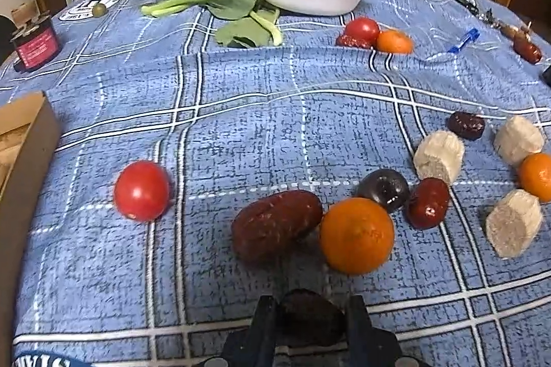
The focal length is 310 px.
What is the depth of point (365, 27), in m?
0.243
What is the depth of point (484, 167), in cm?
19.2
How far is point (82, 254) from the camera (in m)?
0.132
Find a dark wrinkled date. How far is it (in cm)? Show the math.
Location: (280, 219)
Edges: (233, 244), (319, 201)
Span in pixels = √((319 - 233)² + (244 - 201)²) = 96 px
True span ≈ 4.3 cm
Depth = focal length × true span / span in pixels = 310 × 4.3 / 96 = 13.9 cm
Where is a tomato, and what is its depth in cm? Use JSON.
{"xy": [141, 186], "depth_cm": 13.3}
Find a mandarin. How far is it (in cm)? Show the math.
Location: (357, 235)
Edges: (357, 197), (357, 274)
Span in pixels = 274 - 197 = 77 px
True span ≈ 3.3 cm
Depth = focal length × true span / span in pixels = 310 × 3.3 / 77 = 13.3 cm
